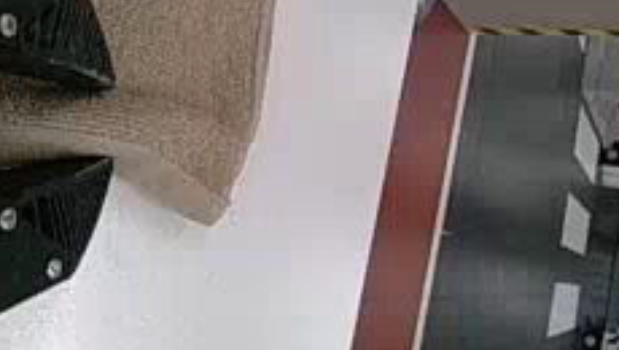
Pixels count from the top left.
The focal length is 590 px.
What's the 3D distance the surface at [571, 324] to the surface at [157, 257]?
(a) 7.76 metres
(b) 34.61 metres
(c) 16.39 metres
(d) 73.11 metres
a
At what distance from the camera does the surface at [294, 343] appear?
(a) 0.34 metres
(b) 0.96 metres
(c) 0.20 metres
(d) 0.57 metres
a
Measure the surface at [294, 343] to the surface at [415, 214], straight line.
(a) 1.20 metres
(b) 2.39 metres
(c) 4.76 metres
b
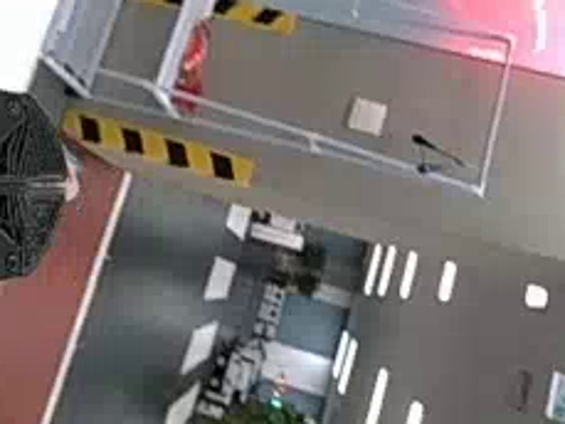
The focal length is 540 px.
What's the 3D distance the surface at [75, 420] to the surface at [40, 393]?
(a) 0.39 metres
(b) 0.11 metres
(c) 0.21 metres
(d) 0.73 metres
d
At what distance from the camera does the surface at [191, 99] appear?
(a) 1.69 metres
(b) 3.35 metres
a
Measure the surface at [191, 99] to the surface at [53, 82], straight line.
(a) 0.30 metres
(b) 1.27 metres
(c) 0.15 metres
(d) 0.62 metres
d
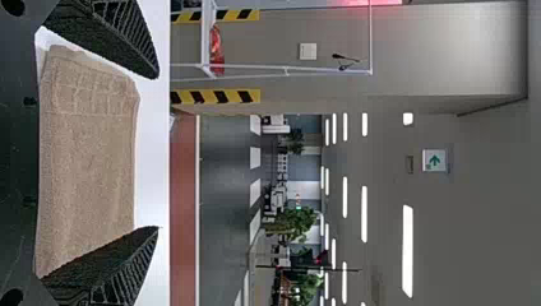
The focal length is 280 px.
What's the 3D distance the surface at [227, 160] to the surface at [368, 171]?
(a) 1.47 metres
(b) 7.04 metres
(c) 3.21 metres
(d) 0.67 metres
c
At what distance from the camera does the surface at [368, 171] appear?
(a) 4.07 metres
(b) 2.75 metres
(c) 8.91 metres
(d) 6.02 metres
d
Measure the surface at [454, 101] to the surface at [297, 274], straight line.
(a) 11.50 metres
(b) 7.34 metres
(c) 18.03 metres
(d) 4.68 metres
a
